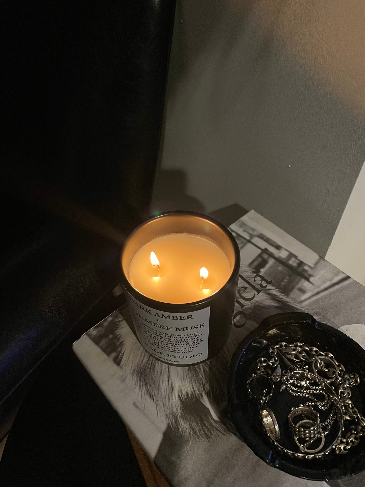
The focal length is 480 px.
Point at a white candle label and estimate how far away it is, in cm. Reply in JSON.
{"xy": [172, 332], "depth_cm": 33.5}
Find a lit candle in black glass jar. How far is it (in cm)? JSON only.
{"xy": [181, 286], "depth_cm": 36.3}
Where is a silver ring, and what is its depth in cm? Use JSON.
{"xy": [270, 423], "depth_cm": 33.8}
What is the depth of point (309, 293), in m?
0.441
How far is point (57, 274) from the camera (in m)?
0.459
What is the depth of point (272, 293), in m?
0.444
